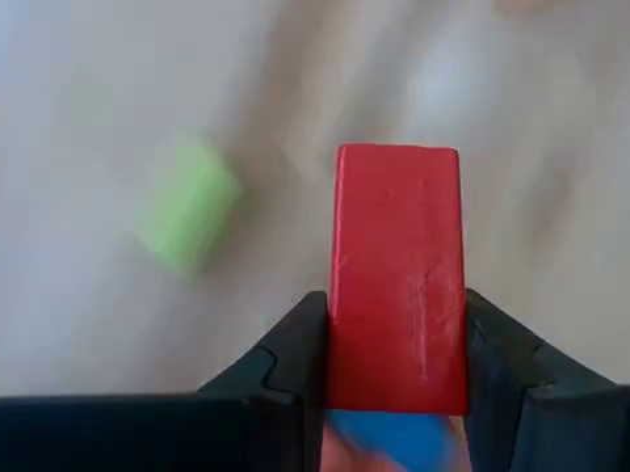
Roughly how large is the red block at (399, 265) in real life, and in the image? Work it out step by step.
Physical size: about 5.8 cm
Edge pixels: (397, 411), (401, 146)
Apparent size = sqrt((401 - 397)^2 + (411 - 146)^2) = 265 px
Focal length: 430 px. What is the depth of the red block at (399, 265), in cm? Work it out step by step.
Depth = focal length * physical size / apparent size = 430 * 5.8 / 265 = 9.4 cm
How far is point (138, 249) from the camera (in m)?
0.234
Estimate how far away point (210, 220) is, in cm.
23.2
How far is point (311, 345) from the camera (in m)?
0.076
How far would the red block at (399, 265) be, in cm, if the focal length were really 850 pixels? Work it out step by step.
Depth = focal length * physical size / apparent size = 850 * 5.8 / 265 = 18.6 cm
